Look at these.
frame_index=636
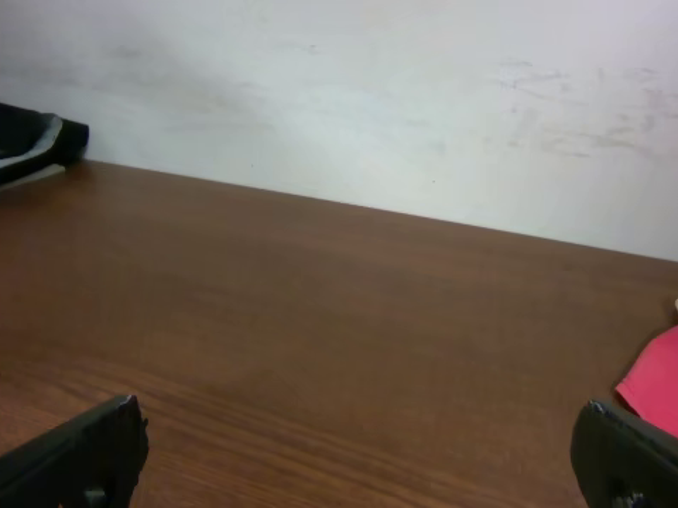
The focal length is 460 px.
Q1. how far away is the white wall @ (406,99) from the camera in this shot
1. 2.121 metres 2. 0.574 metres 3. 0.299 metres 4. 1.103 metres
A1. 2.

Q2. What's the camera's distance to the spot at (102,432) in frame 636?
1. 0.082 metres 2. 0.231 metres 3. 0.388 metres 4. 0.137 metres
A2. 1.

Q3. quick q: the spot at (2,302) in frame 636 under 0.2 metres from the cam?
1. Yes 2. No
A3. 2.

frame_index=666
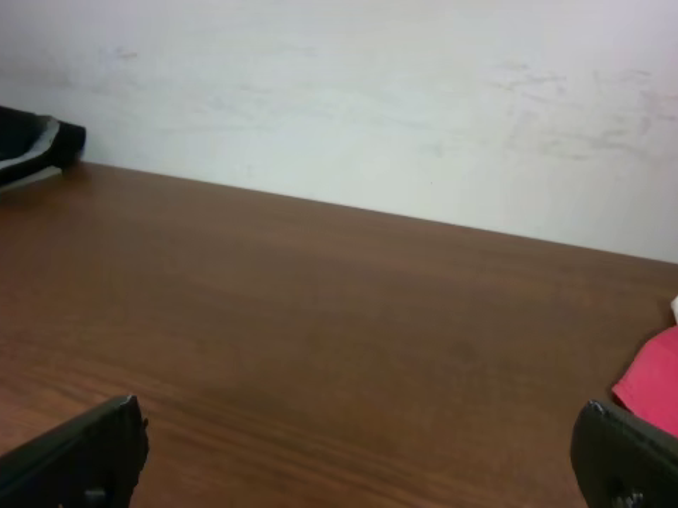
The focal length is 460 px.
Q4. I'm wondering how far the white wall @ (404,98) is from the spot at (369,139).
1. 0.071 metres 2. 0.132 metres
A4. 1.

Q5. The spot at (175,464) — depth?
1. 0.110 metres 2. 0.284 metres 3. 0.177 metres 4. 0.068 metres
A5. 2.

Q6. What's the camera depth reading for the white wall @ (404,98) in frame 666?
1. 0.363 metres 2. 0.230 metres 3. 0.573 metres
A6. 3.

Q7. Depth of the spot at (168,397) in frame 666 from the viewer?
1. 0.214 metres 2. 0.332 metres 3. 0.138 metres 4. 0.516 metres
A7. 2.

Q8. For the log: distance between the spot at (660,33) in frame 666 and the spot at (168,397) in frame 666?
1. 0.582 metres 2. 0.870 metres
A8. 1.

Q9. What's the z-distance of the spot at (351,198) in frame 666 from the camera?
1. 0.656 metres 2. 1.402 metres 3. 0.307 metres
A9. 1.

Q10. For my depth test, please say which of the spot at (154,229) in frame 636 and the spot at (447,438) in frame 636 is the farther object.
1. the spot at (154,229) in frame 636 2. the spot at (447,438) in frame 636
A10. 1.

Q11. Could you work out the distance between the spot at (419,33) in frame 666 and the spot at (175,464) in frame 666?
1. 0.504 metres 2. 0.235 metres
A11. 1.

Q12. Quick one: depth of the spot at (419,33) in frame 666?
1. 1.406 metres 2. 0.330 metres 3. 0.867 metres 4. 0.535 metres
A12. 4.

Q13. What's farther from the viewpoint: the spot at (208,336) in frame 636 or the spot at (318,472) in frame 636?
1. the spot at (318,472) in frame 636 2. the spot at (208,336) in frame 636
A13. 2.

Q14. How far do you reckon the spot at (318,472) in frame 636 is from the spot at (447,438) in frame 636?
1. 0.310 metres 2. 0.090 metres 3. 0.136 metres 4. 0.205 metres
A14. 2.

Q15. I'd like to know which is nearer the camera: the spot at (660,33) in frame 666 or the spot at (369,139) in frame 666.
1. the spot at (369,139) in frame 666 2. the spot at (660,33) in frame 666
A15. 2.

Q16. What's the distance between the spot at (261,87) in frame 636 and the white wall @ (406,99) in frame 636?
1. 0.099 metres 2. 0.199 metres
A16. 2.

